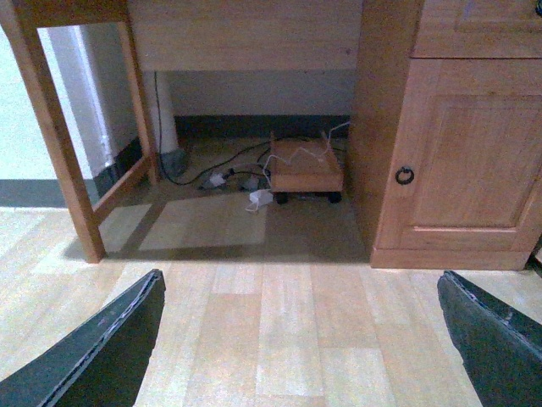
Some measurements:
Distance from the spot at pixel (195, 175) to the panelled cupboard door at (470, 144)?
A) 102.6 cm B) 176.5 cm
A) 102.6 cm
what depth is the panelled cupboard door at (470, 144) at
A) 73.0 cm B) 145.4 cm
A) 73.0 cm
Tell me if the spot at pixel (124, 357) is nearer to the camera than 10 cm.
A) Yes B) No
A) Yes
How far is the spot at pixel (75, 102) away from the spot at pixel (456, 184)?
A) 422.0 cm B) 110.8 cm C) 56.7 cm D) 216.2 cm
B) 110.8 cm
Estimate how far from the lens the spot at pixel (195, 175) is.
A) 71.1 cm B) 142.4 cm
B) 142.4 cm
